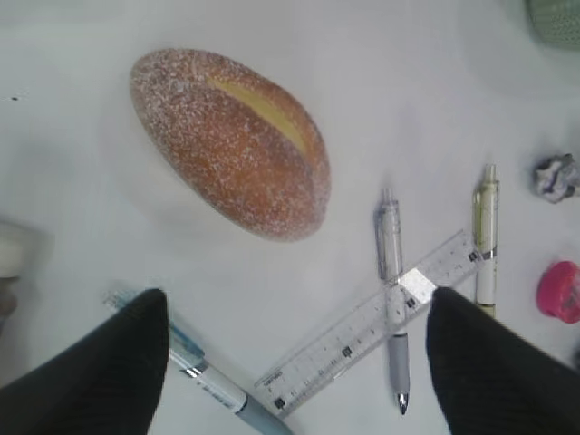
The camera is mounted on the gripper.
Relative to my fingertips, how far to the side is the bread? left by 0.027 m
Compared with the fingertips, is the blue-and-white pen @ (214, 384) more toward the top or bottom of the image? bottom
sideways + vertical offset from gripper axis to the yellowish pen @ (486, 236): right by 0.126 m, down by 0.054 m
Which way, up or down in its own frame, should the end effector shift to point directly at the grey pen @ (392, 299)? down
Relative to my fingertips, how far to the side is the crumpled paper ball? right by 0.183 m
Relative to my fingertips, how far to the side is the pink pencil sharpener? right by 0.187 m
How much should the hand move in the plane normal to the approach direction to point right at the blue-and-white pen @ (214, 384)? left by 0.044 m, down by 0.105 m
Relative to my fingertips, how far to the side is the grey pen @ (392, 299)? right by 0.060 m
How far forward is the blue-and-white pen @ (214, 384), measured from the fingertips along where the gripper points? 0.088 m
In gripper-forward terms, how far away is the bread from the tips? 0.075 m
